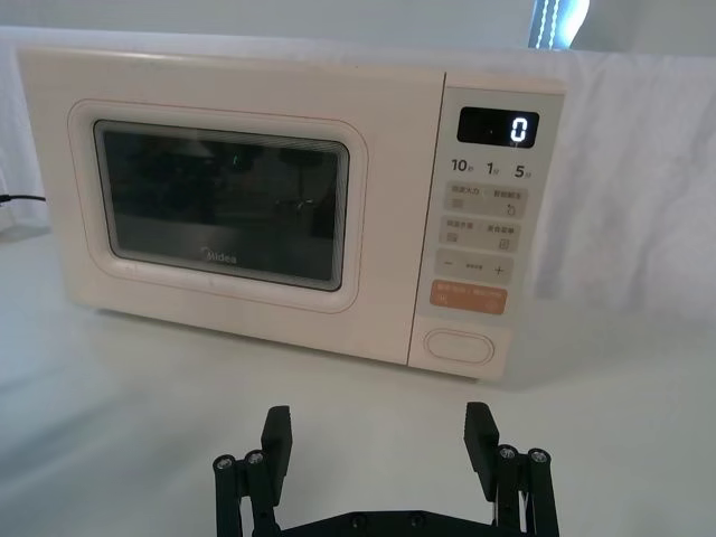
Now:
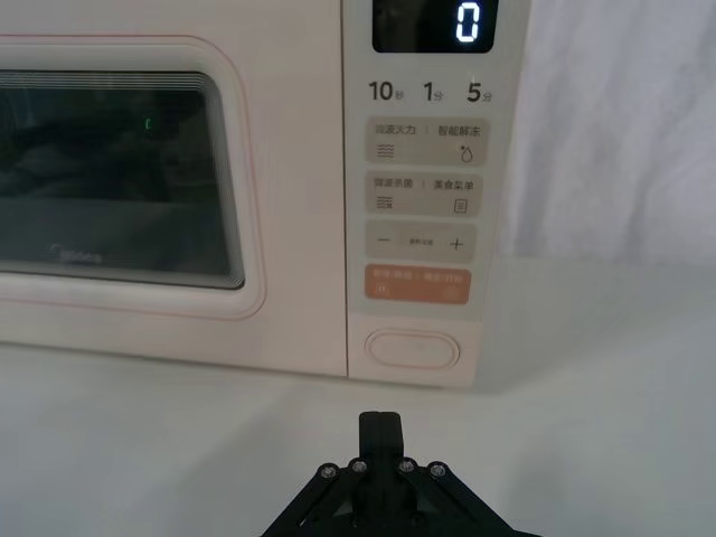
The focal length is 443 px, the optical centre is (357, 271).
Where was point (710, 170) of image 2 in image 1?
[701, 240]
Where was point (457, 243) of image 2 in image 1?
[499, 269]
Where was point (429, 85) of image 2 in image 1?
[490, 164]
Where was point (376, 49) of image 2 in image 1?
[459, 140]
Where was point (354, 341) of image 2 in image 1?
[416, 337]
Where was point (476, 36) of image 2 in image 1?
[523, 138]
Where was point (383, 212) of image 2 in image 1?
[450, 243]
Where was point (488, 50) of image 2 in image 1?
[530, 147]
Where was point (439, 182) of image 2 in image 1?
[491, 227]
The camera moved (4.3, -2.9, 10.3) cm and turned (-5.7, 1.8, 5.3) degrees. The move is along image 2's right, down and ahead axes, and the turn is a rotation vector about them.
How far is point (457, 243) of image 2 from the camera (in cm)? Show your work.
Same point in image 1: (499, 269)
Lens distortion: small
Corrected for the turn = (499, 269) rotated by (5.7, -1.8, -5.3) degrees = (482, 213)
Disparity in y = 213 - 243 = -30 px
Pixels from centre = 213 - 271 = -58 px
Depth = (focal length · move down - pixels from centre · move ahead) / disparity = (443 · (-2.9) - (-58) · 10.3) / (-30) = (-1284.7 - (-597.4)) / (-30) = -687.3 / (-30) = 22.9 cm
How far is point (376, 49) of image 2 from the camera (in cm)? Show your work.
Same point in image 1: (459, 140)
Lens distortion: small
Corrected for the turn = (459, 140) rotated by (5.7, -1.8, -5.3) degrees = (433, 83)
Disparity in x = 433 - 376 = 57 px
Pixels from centre = 433 - 357 = 76 px
Depth = (focal length · move right - pixels from centre · move ahead) / disparity = (443 · 4.3 - 76 · 10.3) / 57 = (1904.9 - 782.8) / 57 = 1122.1 / 57 = 19.7 cm
